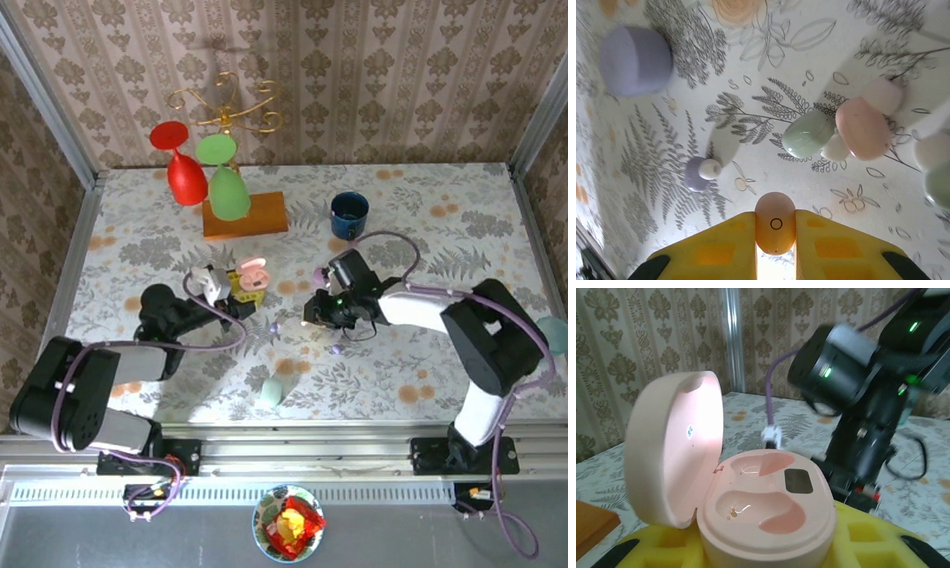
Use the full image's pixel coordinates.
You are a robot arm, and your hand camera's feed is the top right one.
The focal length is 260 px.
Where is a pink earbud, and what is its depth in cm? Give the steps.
Position in the image: (775, 208)
Edges: (775, 192), (775, 255)
Span in pixels = 255 - 192 = 63 px
True span: about 2.1 cm
Distance = focal length * true span / span in pixels = 260 * 2.1 / 63 = 8.7 cm
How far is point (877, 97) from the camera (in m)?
0.09
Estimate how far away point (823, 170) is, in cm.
10.9
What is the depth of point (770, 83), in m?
0.12
